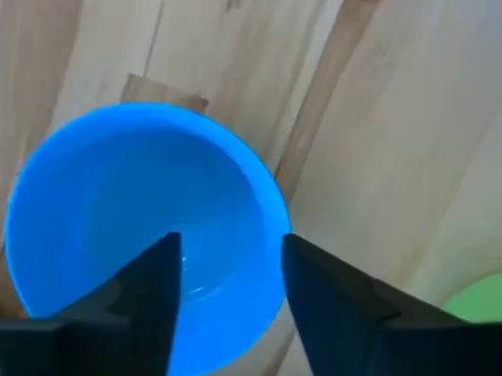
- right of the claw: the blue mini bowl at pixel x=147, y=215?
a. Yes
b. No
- b
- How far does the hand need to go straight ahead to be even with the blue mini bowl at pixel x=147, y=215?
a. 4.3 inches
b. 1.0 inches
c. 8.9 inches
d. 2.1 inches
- d
